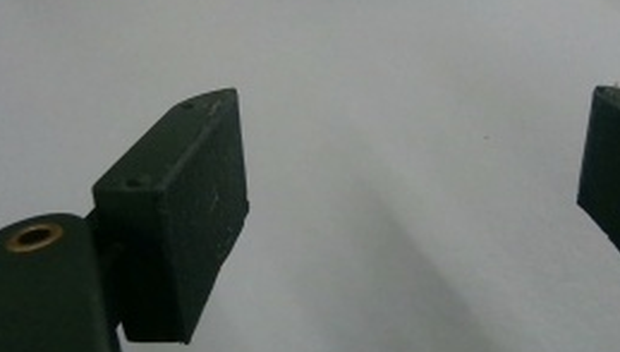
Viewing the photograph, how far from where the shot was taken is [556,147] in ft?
0.556

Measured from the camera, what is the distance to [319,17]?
0.206 metres

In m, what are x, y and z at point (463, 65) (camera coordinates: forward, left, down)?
(0.190, -0.058, -0.042)

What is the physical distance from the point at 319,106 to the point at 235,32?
0.162 feet

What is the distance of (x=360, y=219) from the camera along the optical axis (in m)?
0.162

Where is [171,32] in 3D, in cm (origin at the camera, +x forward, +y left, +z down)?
(20.6, 5.3, -5.6)

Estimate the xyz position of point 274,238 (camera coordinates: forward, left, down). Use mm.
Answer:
(161, 10, 18)

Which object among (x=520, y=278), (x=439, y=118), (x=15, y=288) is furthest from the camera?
(x=439, y=118)

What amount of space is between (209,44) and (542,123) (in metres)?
0.127

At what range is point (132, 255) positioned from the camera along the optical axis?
77mm

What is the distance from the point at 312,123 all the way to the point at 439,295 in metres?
0.072

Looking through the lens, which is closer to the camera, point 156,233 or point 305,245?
point 156,233

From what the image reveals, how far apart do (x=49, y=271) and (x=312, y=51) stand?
14.5 cm

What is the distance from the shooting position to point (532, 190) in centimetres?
16.2

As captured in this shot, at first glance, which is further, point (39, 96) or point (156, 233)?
point (39, 96)

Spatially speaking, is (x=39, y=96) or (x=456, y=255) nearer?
(x=456, y=255)

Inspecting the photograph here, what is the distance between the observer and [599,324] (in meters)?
0.140

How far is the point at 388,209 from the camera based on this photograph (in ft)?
0.535

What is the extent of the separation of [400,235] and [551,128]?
68 mm

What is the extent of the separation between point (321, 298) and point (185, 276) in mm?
76

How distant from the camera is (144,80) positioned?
19.5 centimetres

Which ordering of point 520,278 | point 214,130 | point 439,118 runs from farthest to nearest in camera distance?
point 439,118
point 520,278
point 214,130

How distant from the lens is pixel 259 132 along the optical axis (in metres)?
0.181
